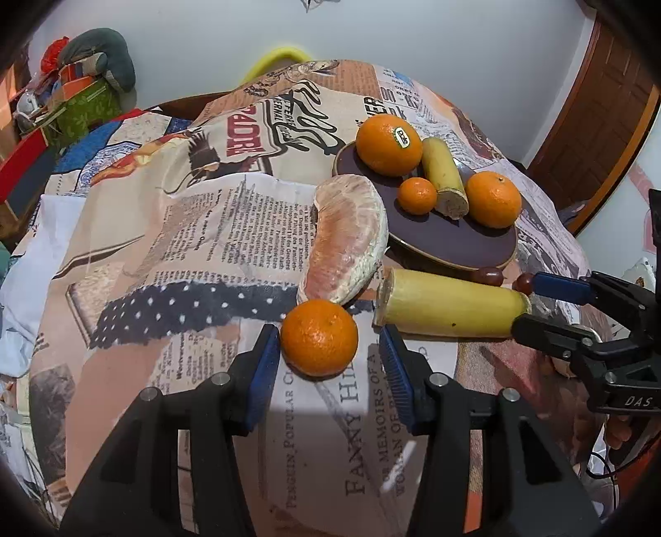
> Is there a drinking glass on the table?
No, there isn't one.
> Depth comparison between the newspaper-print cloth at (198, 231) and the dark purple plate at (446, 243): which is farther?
The dark purple plate
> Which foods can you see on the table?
Orange citrus fruits, a peeled citrus segment, banana pieces and small brown oval fruits.
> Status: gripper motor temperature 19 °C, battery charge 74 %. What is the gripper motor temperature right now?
19 °C
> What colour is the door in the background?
The door is brown.
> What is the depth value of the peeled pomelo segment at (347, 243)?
144 millimeters
